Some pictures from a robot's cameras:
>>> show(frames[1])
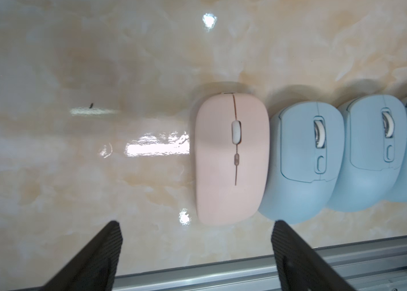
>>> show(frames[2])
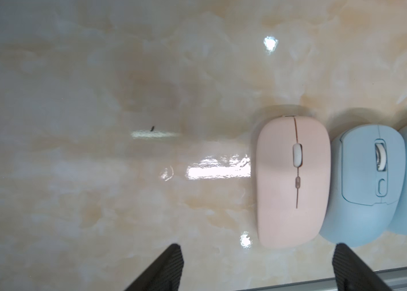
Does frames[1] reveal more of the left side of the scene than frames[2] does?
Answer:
no
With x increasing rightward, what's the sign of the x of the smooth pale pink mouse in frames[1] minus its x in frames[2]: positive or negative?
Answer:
negative
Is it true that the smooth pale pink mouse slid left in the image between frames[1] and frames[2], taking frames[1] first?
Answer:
no
